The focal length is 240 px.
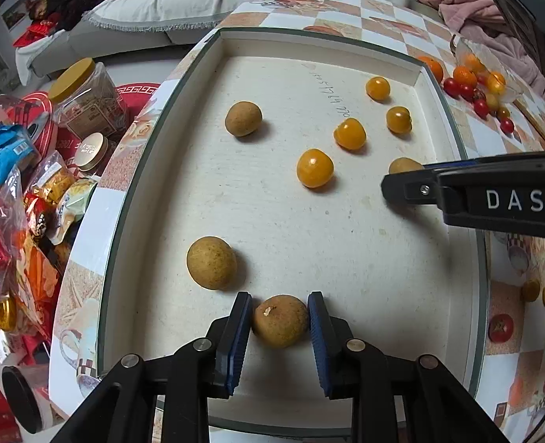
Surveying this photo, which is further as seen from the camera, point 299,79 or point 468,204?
point 299,79

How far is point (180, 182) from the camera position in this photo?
0.15 metres

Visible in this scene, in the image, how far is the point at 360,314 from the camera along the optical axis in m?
0.12

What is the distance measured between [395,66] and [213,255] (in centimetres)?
24.2

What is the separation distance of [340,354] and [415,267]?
9.5 cm

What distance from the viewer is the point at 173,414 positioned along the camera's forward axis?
42 mm

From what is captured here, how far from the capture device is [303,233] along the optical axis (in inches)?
5.49

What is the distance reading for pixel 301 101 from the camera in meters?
0.18

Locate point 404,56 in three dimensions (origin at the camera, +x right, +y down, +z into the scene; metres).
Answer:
(0.128, -0.167, 0.172)

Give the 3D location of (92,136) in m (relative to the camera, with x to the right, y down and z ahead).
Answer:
(-0.327, -0.161, 0.332)

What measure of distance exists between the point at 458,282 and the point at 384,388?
11.6 cm

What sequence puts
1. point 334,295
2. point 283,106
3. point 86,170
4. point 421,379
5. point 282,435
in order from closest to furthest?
point 421,379
point 282,435
point 334,295
point 283,106
point 86,170

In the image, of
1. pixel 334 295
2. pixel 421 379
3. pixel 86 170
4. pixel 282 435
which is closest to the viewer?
pixel 421 379

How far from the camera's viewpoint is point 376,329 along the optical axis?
0.12 m

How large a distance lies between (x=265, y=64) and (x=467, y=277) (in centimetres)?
24.3

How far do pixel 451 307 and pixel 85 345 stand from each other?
25.4 centimetres

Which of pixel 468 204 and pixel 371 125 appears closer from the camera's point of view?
pixel 468 204

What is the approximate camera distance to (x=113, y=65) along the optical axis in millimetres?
1113

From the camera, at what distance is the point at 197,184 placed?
0.15 meters

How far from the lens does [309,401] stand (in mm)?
107

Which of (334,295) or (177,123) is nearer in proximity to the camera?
(334,295)

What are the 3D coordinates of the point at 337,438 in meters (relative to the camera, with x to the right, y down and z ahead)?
(0.037, 0.127, 0.095)

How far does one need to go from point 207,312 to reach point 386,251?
112 millimetres
